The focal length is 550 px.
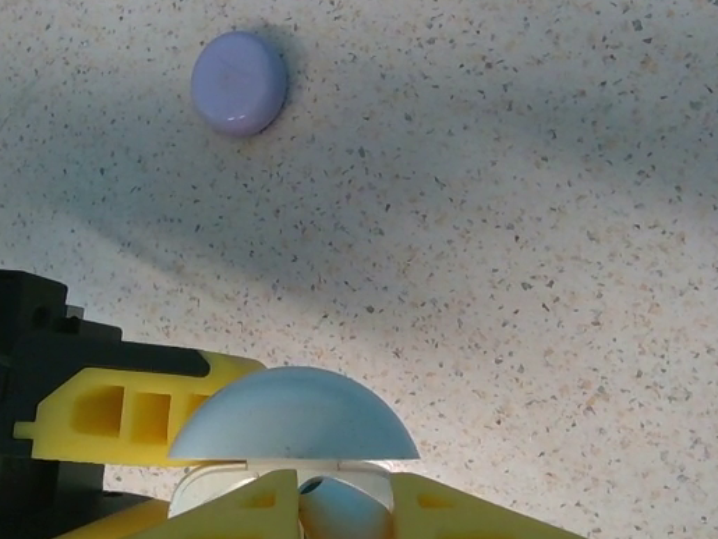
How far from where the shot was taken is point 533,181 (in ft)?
0.784

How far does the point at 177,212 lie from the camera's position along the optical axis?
0.294 meters

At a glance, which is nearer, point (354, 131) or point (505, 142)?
point (505, 142)

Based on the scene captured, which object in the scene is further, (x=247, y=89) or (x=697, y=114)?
(x=247, y=89)

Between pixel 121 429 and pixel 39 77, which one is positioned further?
pixel 39 77

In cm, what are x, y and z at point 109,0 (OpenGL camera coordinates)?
(-14.2, 15.3, -31.1)

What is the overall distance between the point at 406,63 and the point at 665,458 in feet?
0.668

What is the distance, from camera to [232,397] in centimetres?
9.9

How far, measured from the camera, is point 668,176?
0.223m

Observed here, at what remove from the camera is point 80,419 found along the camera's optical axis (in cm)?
10.9

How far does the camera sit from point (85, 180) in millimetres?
313

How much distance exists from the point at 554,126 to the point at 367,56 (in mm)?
92

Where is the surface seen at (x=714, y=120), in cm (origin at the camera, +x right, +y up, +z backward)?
(13.8, 5.8, -21.9)

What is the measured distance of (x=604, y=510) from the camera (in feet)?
0.741

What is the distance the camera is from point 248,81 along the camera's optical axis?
26.0 centimetres

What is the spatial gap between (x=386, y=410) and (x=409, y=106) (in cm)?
18.3

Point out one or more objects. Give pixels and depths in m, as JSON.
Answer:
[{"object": "speckled tabletop", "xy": [561, 238], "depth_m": 0.235}, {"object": "white earbud", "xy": [352, 517], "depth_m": 0.078}, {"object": "closed pale purple disc-like case", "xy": [239, 82], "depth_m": 0.261}]

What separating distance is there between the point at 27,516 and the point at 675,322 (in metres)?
0.233
